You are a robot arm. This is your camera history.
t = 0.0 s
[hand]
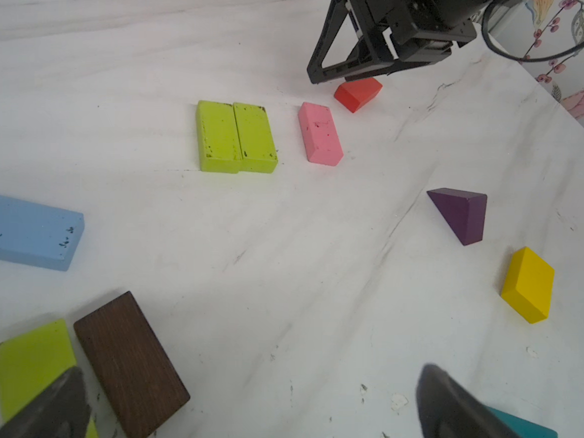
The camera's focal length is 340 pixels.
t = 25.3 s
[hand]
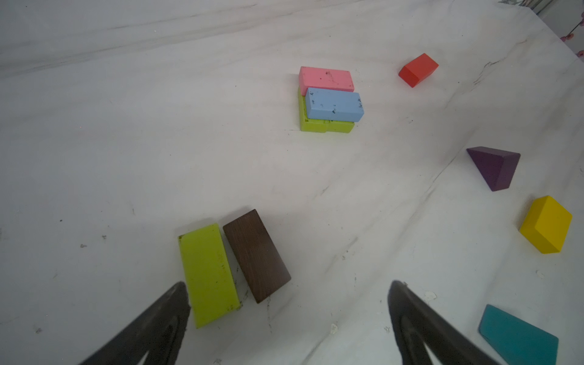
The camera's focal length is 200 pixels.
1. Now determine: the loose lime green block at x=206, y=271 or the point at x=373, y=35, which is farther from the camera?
the point at x=373, y=35
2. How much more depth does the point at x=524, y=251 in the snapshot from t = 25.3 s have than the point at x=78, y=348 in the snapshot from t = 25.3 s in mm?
90 millimeters
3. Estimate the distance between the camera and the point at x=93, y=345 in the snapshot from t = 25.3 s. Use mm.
133 millimeters
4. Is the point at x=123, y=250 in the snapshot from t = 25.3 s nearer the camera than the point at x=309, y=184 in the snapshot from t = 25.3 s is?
yes
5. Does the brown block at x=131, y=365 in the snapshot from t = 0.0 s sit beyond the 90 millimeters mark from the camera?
yes
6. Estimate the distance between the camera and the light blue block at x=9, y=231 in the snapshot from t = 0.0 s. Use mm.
161 millimeters
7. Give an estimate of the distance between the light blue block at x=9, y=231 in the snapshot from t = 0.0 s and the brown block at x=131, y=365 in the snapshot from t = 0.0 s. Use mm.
92 millimeters
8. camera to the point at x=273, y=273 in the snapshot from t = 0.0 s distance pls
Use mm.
232 millimeters
